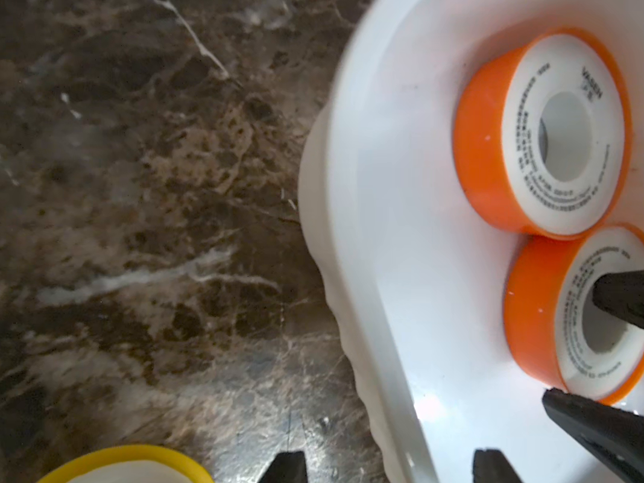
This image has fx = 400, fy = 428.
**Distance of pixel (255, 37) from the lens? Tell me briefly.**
The camera sees pixel (255, 37) at a depth of 0.128 m.

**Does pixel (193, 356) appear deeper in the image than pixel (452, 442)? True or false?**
false

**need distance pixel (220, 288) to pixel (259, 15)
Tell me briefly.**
Going straight from pixel (220, 288) to pixel (259, 15) covers 0.078 m.

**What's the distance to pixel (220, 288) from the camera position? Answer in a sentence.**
Relative to the camera, pixel (220, 288) sits at a depth of 0.130 m.

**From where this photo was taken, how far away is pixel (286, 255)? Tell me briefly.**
The z-distance from the camera to pixel (286, 255) is 0.136 m.

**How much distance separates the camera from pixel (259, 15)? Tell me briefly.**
Looking through the camera, pixel (259, 15) is about 0.128 m away.

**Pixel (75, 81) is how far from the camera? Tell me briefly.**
Looking through the camera, pixel (75, 81) is about 0.116 m away.

